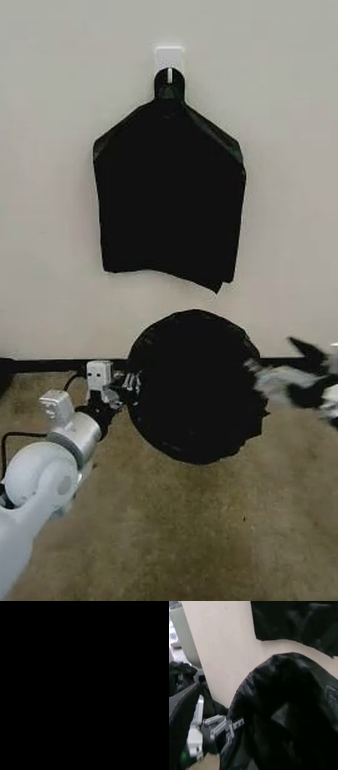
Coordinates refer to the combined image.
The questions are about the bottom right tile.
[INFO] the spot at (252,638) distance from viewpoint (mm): 577
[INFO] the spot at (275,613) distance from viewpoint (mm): 454
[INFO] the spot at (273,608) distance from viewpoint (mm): 449
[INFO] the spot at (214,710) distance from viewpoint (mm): 914
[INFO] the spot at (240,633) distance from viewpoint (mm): 594
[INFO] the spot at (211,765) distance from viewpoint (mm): 718
